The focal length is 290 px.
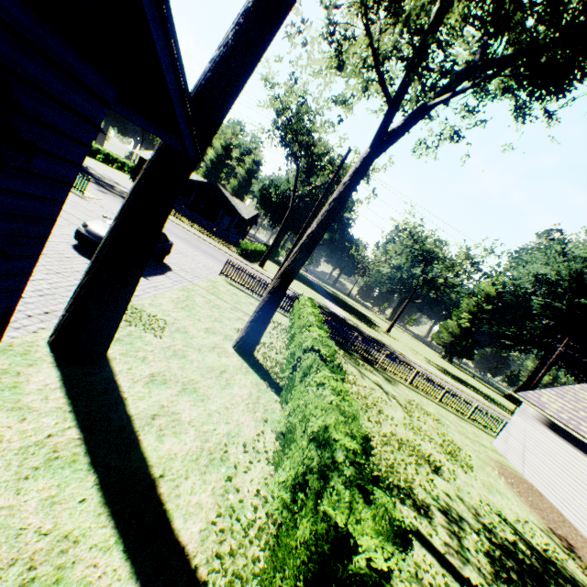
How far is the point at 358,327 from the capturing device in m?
34.2

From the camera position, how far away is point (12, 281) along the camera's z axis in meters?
3.28

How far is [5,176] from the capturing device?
8.57ft

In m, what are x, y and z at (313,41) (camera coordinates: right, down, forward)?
(0.55, -7.02, 8.18)

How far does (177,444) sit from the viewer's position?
518cm

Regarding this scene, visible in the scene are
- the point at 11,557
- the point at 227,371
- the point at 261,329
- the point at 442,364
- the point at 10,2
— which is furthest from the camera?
the point at 442,364

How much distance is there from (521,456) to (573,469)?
2.55 m

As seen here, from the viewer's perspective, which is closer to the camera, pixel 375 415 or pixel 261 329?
pixel 261 329

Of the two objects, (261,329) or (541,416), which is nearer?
(261,329)

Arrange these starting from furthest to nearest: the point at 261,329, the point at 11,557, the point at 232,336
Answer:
the point at 232,336
the point at 261,329
the point at 11,557

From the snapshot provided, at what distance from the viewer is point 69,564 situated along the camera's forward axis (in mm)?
3043

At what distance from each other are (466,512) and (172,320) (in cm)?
1061

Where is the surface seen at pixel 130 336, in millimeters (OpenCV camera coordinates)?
(-4132, 1082, 7449)

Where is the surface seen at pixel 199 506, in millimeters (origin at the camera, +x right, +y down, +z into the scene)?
(-1398, 3170, 4363)

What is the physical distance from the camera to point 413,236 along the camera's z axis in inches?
2152

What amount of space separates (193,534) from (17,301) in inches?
147

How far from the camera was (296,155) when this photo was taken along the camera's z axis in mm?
36375

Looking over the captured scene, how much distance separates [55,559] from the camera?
302 centimetres

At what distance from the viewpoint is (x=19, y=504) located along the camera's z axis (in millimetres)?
3260

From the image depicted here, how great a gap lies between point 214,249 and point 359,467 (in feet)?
90.7

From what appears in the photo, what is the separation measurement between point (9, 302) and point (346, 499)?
4.60m

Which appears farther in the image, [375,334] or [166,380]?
[375,334]

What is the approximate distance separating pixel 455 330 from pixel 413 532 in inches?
2880
